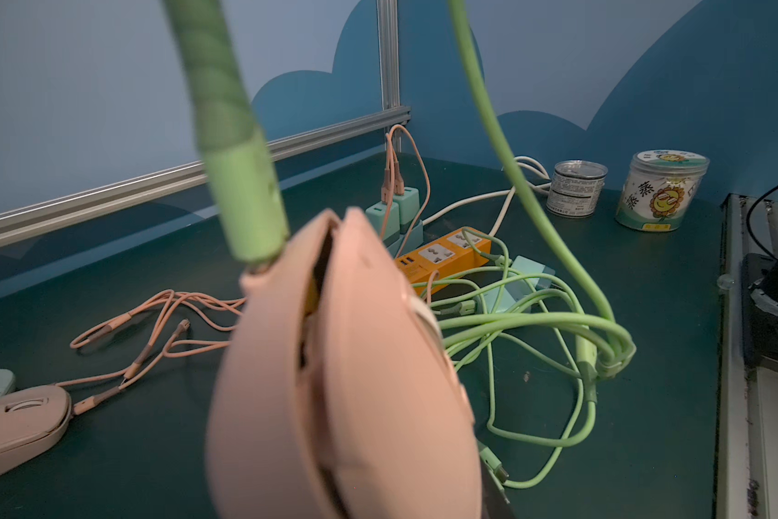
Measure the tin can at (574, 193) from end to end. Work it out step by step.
True span: about 8.4 cm
Opposite edges: (569, 216), (583, 160)
Apparent span = sqrt((583 - 569)^2 + (216 - 160)^2) = 58 px
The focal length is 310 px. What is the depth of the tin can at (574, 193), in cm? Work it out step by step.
Distance = focal length * true span / apparent span = 310 * 8.4 / 58 = 44.9 cm
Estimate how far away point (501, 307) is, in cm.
29.6
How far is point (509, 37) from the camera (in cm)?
58.8
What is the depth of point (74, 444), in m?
0.232
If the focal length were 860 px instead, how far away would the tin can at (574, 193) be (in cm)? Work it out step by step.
Distance = focal length * true span / apparent span = 860 * 8.4 / 58 = 124.6 cm
